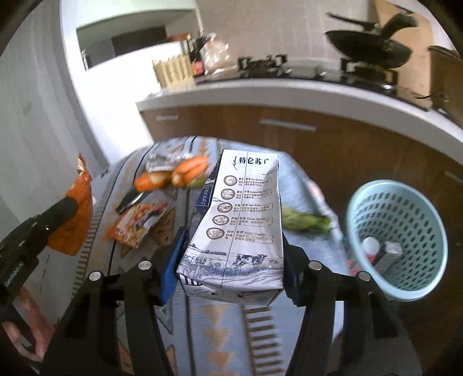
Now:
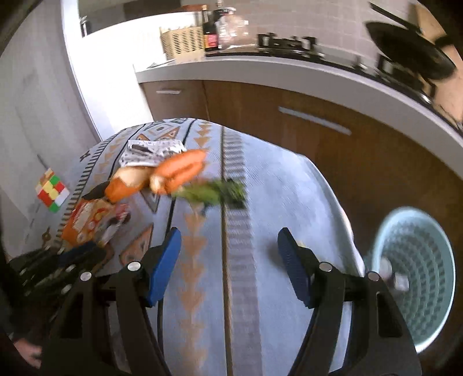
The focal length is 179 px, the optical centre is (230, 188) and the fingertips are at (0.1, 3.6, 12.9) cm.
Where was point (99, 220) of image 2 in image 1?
[140, 217]
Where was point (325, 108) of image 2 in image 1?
[297, 114]
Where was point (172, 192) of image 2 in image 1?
[187, 183]
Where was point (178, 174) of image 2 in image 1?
[191, 171]
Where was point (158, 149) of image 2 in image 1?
[173, 158]
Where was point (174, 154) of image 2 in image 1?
[185, 160]
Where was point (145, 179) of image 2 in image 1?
[166, 178]
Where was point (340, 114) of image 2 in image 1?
[309, 117]
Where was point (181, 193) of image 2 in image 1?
[193, 184]
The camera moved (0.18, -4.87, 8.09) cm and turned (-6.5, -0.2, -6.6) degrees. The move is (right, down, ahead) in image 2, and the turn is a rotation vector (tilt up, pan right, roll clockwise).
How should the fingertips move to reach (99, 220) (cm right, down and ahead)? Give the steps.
Match in image 1: (140, 217)
Lens distortion: too large to triangulate
Depth by eye ≈ 17.9 cm
Right of the camera ≈ -16.7 cm
Down from the camera ≈ 4.2 cm
From the fingertips = (right, down, depth) − fingertips = (-16.7, 4.2, 17.9) − (0.1, 3.6, 12.9) = (-16.8, 0.6, 5.0) cm
Between the fingers? no
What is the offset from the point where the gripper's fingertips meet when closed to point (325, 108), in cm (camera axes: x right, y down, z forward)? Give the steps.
Match in image 1: (297, 114)
Lens distortion: too large to triangulate
Depth by eye ≈ 25.3 cm
Right of the camera ≈ 16.4 cm
Down from the camera ≈ -13.8 cm
From the fingertips = (right, down, depth) − fingertips = (16.4, -13.8, 25.3) − (0.1, 3.6, 12.9) = (16.3, -17.4, 12.4) cm
Between the fingers? no
